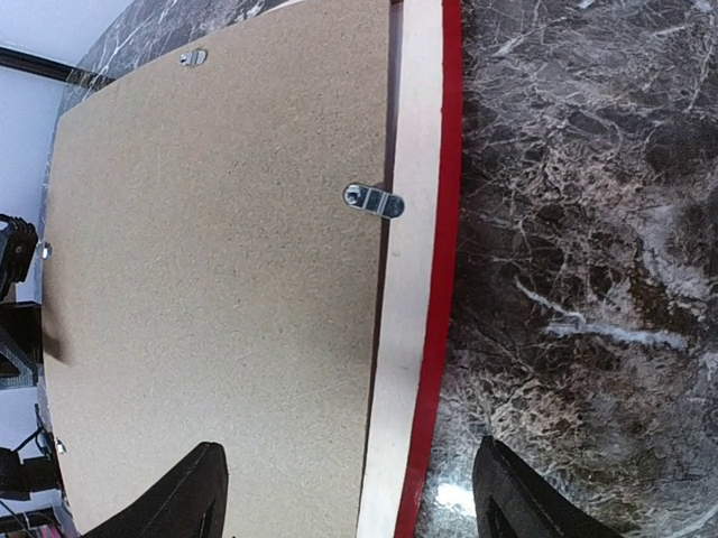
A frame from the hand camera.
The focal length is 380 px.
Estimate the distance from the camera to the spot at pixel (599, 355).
9.9 cm
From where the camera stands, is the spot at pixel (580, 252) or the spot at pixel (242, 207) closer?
The spot at pixel (580, 252)
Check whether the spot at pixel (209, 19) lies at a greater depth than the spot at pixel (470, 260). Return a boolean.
True
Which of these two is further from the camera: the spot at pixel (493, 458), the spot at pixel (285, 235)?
The spot at pixel (285, 235)
